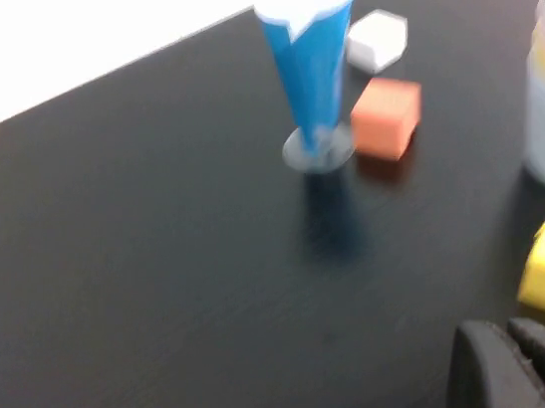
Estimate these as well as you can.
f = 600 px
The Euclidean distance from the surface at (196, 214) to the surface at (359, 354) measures 15.4 cm.
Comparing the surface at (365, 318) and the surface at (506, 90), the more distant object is the surface at (506, 90).
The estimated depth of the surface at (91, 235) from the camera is 41.3 cm.
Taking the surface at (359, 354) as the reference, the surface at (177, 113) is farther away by 18.6 cm.
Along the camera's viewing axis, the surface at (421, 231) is 37.2 cm out.
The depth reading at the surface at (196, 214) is 41.3 cm.
